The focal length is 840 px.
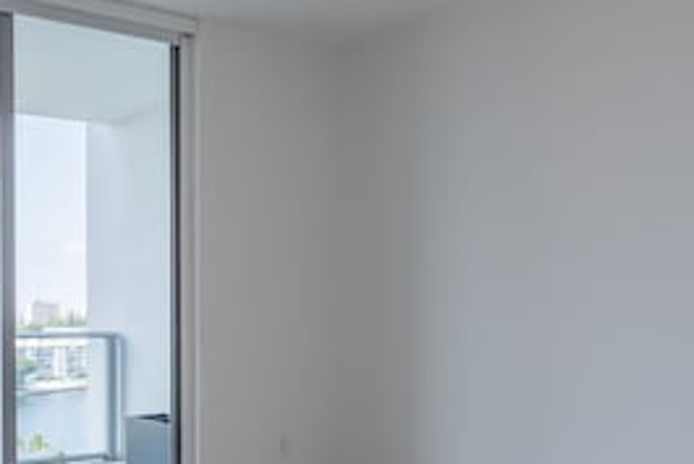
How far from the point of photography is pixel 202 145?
4.39 metres

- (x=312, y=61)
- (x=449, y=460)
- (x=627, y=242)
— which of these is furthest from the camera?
(x=312, y=61)

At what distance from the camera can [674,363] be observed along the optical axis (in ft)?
10.6

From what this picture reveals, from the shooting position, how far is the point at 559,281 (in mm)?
3653

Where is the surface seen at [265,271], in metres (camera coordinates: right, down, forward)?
(-0.45, 0.23, 4.57)

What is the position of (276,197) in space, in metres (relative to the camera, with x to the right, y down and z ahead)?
(-0.39, -0.17, 4.64)

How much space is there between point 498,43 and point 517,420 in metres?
1.72

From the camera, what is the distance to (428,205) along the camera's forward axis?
4311 millimetres

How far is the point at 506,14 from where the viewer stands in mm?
3986

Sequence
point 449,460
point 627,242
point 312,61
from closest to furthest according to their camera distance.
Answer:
point 627,242 < point 449,460 < point 312,61

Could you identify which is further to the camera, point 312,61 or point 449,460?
point 312,61

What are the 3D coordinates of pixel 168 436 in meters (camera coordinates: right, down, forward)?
(-0.94, 1.08, 4.28)

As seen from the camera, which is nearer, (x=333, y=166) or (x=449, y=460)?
(x=449, y=460)

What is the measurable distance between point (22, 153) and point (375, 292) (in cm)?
193

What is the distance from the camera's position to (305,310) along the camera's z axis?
470 cm

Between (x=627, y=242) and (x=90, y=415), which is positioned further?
(x=90, y=415)

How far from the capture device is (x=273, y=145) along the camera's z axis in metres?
4.65

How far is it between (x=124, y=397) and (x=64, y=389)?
1.24ft

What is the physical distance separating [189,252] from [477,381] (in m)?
1.60

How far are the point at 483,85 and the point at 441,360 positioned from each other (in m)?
1.32

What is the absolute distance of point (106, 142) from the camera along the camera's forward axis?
4.30 meters

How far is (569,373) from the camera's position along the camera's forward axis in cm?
358

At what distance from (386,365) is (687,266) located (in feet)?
5.76
